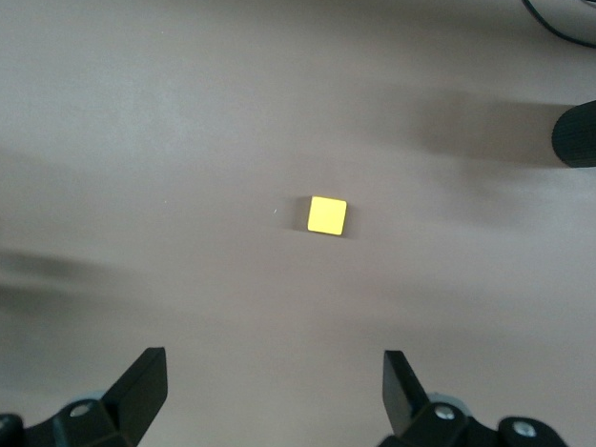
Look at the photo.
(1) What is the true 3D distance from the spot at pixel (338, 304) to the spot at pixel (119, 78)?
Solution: 0.492 metres
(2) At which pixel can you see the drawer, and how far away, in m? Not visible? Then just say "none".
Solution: none
